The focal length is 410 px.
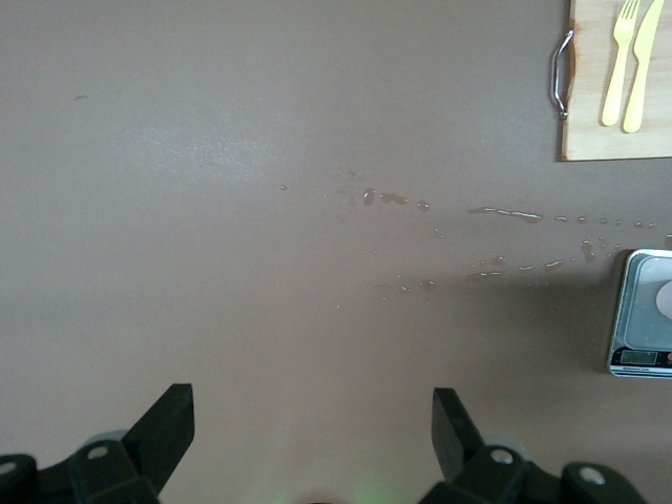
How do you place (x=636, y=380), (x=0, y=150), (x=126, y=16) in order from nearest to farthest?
1. (x=126, y=16)
2. (x=0, y=150)
3. (x=636, y=380)

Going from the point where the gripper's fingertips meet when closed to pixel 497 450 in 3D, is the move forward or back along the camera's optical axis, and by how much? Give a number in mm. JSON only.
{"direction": "back", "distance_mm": 61}

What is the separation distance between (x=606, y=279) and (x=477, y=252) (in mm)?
209

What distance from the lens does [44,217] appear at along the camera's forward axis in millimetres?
615

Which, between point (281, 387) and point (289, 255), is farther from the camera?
point (281, 387)

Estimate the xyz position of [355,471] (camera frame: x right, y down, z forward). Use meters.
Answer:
(0.028, 0.370, 0.694)

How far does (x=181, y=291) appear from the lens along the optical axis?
0.635 m

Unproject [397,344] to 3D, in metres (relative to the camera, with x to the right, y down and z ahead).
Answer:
(0.093, 0.141, 0.649)

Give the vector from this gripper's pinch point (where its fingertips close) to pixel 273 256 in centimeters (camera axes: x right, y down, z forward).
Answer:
(-9.0, -6.2, 45.9)

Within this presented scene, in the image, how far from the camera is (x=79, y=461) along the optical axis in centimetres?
10.1

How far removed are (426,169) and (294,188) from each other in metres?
0.196

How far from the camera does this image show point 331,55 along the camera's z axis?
22.31 inches

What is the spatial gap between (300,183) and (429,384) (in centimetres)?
38.3

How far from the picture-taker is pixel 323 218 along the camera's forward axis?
612 millimetres

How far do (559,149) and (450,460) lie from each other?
586 millimetres

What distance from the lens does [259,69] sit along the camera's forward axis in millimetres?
571

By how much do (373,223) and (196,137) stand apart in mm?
287

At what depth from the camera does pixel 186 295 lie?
637mm

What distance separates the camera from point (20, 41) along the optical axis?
1.858 feet

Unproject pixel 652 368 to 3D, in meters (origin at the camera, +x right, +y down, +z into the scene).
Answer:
(0.488, 0.174, 0.628)

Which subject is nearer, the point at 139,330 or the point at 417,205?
the point at 417,205

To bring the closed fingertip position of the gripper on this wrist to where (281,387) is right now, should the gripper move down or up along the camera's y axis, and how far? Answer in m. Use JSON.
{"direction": "down", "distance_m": 0.153}

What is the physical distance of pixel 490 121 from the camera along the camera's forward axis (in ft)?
1.908

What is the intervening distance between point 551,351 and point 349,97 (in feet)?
1.660

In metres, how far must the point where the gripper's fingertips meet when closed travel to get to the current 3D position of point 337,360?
0.502

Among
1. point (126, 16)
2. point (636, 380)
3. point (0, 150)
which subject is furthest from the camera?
point (636, 380)
